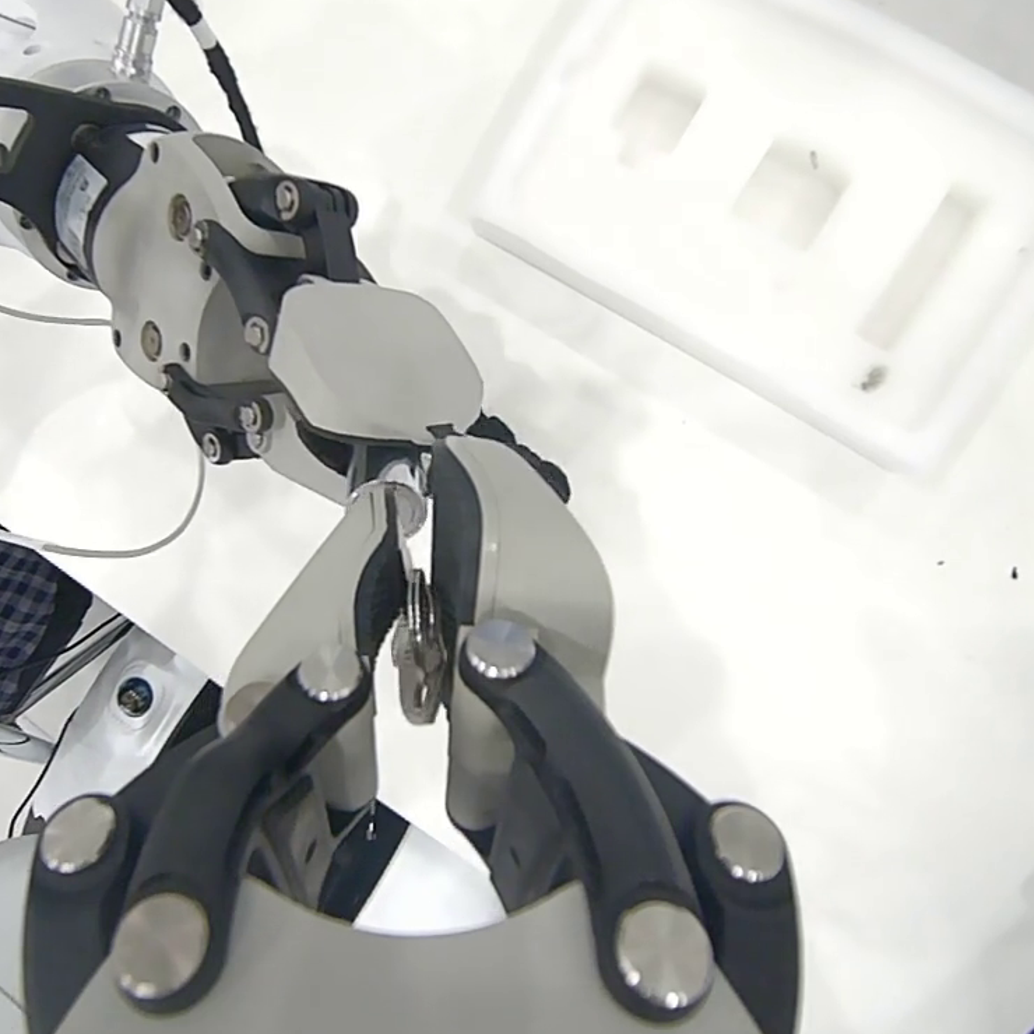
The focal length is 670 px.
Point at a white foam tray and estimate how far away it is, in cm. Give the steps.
Location: (815, 200)
Opposite edges: (699, 358), (891, 21)
Size in pixels = √((891 − 699)² + (358 − 21)²) = 388 px
True size ≈ 21.9 cm
Distance = focal length × true size / size in pixels = 670 × 21.9 / 388 = 37.8 cm
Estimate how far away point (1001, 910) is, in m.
0.40
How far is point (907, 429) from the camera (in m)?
0.37
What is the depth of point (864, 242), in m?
0.37
